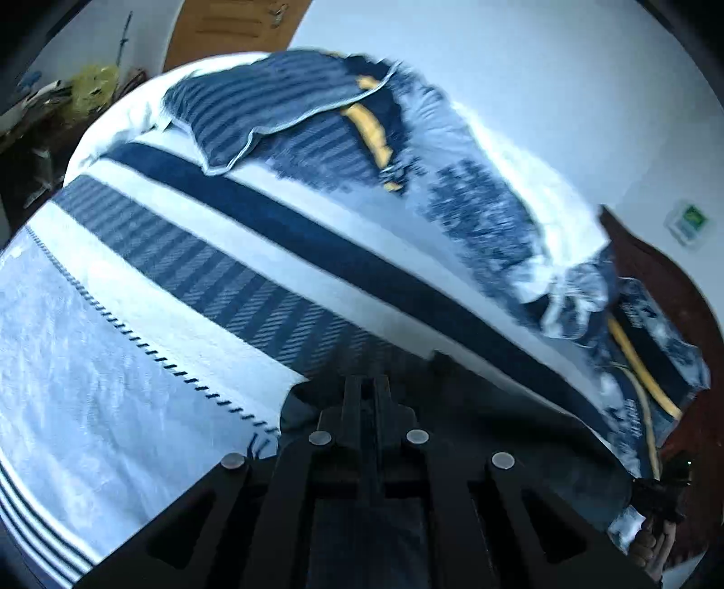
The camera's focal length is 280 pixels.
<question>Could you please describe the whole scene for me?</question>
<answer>The photo shows a bedroom seen at a tilt, with a bed covered in blue, white and navy bedding and some rumpled bedding towards the far side. A dark piece of cloth lies on the bed in front of black gripper jaws, and a hand is visible near another dark device at the lower right. Pale walls, a brown door and a cluttered surface can be seen in the background.</answer>
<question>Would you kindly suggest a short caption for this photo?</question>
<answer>Gripper over dark fabric on a bed</answer>
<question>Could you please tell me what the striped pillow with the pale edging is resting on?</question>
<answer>The striped pillow is resting on the bed, on top of the bedding.</answer>
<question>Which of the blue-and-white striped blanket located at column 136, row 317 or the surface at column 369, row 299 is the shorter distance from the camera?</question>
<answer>The blue-and-white striped blanket located at column 136, row 317 is closest.</answer>
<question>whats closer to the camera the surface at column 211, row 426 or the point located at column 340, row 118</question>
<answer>Looks like the surface at column 211, row 426.</answer>
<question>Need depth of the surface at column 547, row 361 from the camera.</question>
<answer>Around 56.1 cm.</answer>
